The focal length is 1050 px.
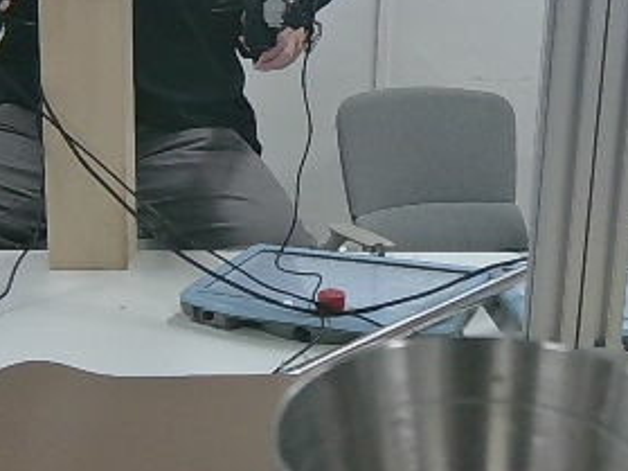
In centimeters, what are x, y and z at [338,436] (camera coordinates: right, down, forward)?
(0.5, 3.9, 20.3)

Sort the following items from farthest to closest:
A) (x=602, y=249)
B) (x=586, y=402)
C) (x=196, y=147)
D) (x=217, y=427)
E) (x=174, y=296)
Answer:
(x=196, y=147)
(x=174, y=296)
(x=602, y=249)
(x=217, y=427)
(x=586, y=402)

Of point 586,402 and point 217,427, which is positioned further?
point 217,427

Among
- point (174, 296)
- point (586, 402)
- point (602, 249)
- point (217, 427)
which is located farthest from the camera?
point (174, 296)

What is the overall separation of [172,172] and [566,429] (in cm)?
139.0

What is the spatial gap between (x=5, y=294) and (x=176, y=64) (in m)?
0.561

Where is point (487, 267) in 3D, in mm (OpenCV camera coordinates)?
(201, 37, 1201)

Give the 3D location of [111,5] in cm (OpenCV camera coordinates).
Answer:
(-23.3, -26.6, 123.2)

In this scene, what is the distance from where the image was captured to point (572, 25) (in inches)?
24.82

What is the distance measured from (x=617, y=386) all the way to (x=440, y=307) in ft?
2.810

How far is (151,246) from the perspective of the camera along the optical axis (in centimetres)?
144.5

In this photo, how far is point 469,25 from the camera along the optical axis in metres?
2.569

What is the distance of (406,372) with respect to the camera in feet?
0.687

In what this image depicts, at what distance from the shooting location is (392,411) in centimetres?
20.9

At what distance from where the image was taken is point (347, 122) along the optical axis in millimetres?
2124

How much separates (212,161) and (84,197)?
1.087 feet

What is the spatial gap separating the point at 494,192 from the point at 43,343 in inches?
55.93

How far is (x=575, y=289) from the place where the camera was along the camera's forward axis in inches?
26.38

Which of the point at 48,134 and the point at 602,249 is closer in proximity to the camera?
the point at 602,249

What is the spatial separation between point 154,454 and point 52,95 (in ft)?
2.463

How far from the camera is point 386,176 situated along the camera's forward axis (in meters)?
2.183

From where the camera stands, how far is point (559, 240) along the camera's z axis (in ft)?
2.175

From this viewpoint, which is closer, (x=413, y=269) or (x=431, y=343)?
(x=431, y=343)
